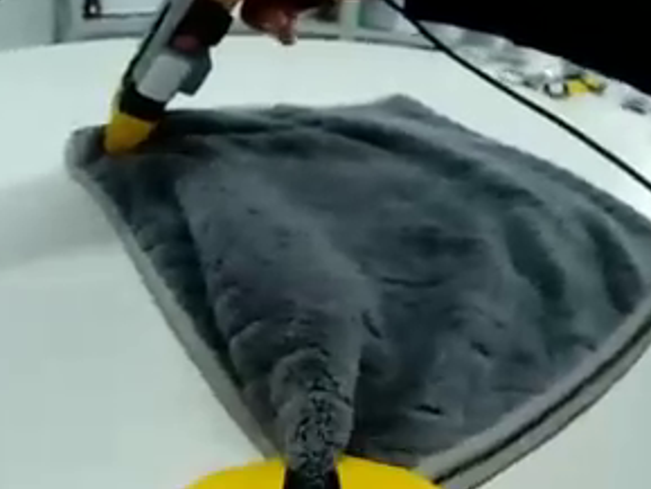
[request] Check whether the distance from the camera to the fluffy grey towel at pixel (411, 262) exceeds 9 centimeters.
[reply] yep
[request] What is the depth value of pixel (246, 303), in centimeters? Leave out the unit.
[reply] 16.5
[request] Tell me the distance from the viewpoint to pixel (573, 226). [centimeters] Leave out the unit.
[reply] 26.2
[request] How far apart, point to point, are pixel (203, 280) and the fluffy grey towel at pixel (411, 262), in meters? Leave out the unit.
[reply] 0.087
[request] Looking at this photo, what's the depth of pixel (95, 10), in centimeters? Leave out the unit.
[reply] 186.8
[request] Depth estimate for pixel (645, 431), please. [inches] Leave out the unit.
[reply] 6.0
